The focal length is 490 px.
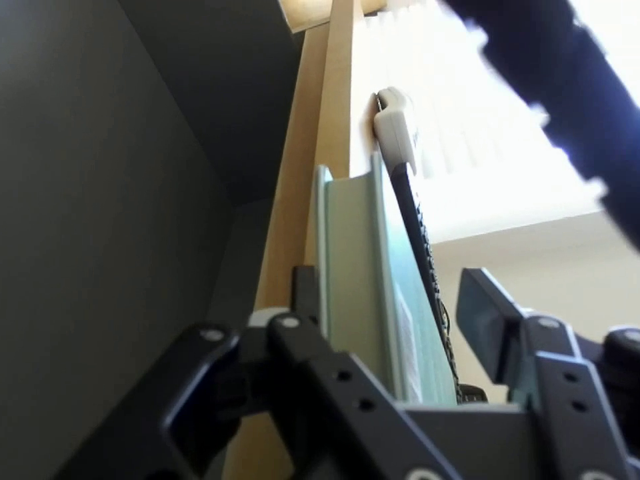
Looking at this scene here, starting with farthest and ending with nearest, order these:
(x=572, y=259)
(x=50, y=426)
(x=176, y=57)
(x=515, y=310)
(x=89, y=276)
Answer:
(x=572, y=259), (x=176, y=57), (x=89, y=276), (x=50, y=426), (x=515, y=310)

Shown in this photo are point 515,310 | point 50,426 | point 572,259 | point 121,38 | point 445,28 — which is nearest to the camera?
point 515,310

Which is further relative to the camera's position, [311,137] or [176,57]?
[176,57]

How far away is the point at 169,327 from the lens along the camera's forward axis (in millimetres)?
484

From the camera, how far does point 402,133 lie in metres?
0.399

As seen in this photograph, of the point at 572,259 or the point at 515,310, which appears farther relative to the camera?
the point at 572,259

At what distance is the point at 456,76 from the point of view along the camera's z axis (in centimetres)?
110.9

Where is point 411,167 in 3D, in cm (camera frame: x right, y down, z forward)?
(7.6, -6.1, 41.0)

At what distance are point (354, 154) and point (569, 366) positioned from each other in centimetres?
21.1

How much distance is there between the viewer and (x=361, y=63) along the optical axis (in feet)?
1.356

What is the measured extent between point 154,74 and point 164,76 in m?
0.015

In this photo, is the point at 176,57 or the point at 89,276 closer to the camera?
the point at 89,276

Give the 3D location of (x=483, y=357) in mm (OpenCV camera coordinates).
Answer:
(48, 35, 146)

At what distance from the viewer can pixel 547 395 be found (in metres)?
0.092

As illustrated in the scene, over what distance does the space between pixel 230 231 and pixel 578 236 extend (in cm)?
57.3

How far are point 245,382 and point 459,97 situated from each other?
1.035 metres

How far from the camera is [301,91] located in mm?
423

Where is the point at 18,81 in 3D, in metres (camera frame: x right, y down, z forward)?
(-0.222, -0.117, 0.351)

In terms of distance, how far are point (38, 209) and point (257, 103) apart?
287 mm

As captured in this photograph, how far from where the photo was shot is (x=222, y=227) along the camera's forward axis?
642mm

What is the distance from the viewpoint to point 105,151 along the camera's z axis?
434mm

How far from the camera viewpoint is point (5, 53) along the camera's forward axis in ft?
1.129

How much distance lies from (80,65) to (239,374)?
0.407 meters
